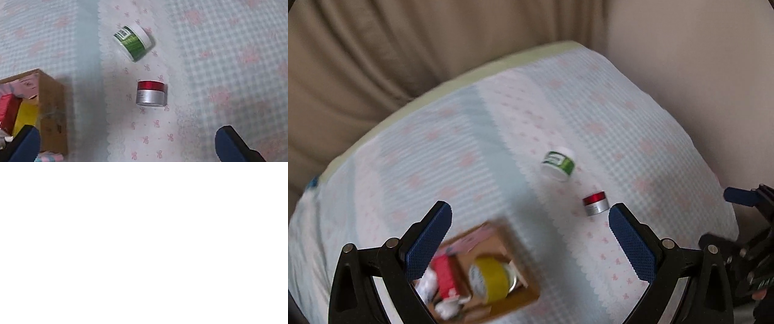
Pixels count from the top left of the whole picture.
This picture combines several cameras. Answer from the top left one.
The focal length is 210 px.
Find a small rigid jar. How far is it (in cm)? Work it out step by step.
Pixel: (152, 93)
Edges: (136, 93), (167, 94)
Size in pixels = √((167 − 136)² + (94 − 93)²) = 31 px
Real size ≈ 5.5 cm
Distance from the camera = focal length × real size / size in pixels = 210 × 5.5 / 31 = 37.3 cm
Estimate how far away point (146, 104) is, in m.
0.36
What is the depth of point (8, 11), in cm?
65.3
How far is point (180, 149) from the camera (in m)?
0.34
